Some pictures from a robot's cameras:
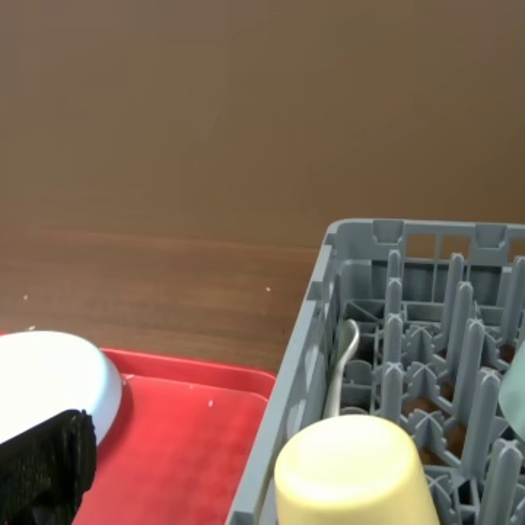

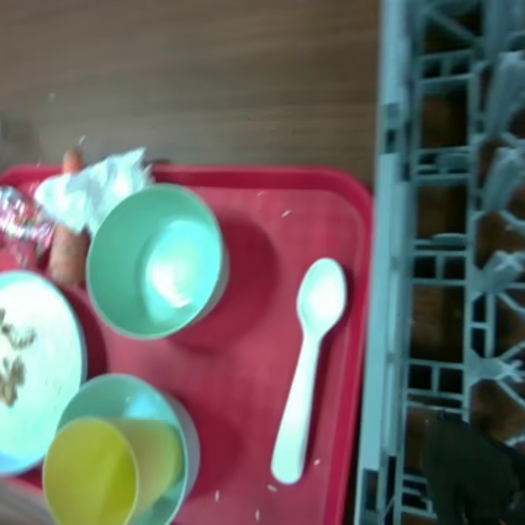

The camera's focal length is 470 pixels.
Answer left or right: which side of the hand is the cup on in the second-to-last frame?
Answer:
right
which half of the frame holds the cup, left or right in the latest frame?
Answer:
left
